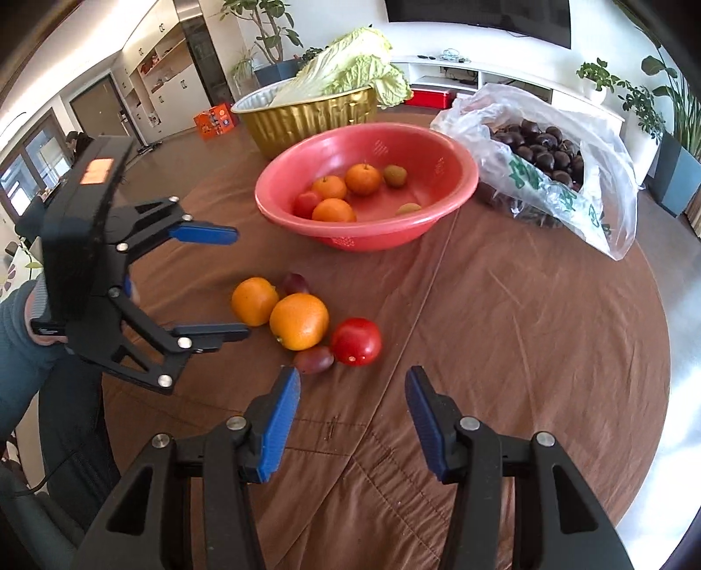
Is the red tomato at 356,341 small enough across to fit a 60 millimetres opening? yes
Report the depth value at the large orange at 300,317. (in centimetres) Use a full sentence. The estimated depth of the large orange at 300,317 from the camera is 16 centimetres.
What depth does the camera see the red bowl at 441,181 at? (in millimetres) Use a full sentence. Measured from the camera, the red bowl at 441,181 is 229 millimetres away.
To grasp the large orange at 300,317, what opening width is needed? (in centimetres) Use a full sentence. Side to side, the width of the large orange at 300,317 is about 4 centimetres.
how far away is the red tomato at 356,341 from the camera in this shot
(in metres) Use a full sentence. In this image, the depth of the red tomato at 356,341 is roughly 0.16 metres.
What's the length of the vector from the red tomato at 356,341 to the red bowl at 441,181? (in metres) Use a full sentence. Measured point to point, the red tomato at 356,341 and the red bowl at 441,181 are 0.18 metres apart.
